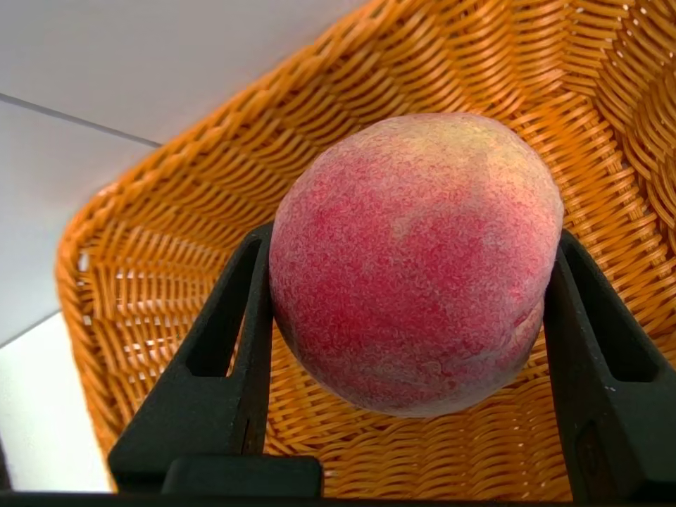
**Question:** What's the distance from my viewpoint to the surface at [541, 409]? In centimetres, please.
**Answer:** 21.0 centimetres.

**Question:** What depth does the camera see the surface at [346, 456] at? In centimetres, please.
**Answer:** 24.5 centimetres.

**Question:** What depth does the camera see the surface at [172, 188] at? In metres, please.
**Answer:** 0.236 metres.

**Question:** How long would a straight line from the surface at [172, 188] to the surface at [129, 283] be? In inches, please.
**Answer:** 2.4 inches.

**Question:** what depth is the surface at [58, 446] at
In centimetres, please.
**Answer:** 36.7 centimetres.

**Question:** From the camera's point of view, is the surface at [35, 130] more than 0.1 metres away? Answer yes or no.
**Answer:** Yes.

